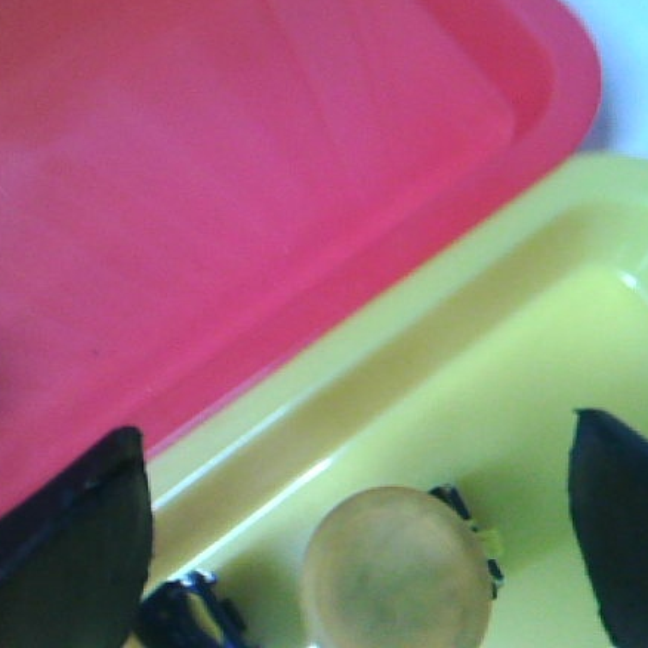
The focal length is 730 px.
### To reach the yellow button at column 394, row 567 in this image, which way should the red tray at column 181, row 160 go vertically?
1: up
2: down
2

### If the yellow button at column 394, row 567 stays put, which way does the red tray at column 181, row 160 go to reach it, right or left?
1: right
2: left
1

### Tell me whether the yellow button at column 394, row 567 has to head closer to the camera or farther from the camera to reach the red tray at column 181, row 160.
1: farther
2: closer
1

